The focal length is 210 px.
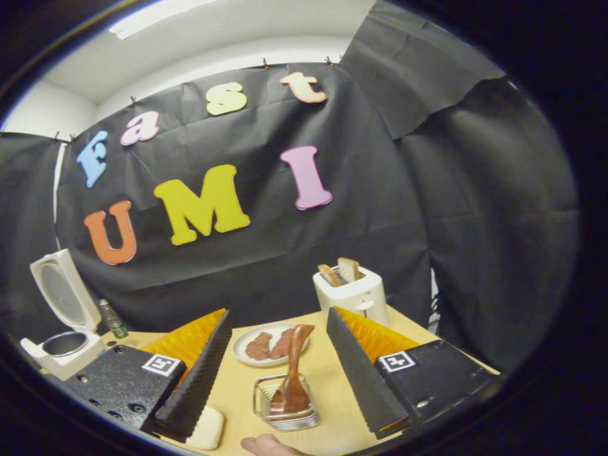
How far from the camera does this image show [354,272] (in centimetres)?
46.1

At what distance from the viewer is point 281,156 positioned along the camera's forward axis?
821 millimetres

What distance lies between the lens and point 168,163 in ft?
2.35

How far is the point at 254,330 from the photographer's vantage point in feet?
1.70

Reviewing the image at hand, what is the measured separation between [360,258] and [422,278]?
1.220 feet

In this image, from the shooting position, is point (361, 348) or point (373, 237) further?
point (373, 237)

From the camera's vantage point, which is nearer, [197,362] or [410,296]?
[197,362]

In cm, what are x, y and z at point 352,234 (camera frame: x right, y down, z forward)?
(20.9, 2.8, 85.8)

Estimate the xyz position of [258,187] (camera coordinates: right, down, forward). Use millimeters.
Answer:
(-186, -193, 811)

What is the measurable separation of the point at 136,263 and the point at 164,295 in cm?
21.6

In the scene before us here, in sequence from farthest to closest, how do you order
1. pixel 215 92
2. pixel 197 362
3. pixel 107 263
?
1. pixel 215 92
2. pixel 107 263
3. pixel 197 362

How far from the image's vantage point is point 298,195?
83.3 centimetres

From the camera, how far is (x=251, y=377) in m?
0.32

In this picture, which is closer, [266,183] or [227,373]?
[227,373]

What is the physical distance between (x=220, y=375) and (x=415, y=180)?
1082 mm

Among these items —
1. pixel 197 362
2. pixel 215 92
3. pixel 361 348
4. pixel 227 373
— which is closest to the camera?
pixel 197 362

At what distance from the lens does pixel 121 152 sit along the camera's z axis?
637 mm

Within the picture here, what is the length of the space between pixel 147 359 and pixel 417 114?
1.04m

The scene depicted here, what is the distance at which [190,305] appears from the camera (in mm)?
735

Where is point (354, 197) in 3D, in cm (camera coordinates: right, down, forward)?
(22.4, -14.7, 86.0)

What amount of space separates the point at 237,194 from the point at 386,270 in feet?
2.47

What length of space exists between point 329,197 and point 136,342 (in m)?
1.03

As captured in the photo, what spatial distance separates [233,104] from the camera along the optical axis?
0.79m
